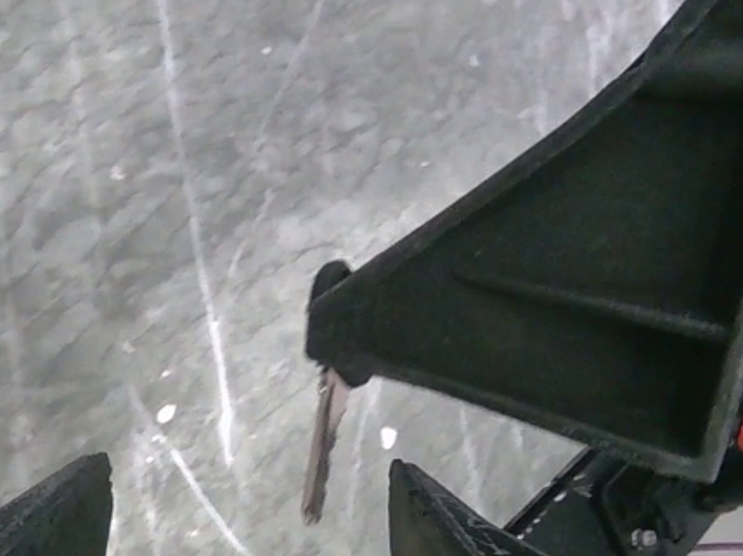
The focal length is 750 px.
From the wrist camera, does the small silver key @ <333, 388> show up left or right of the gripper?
Right, judging by the image.
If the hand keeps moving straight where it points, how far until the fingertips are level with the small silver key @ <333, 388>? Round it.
About 3 cm, forward only.
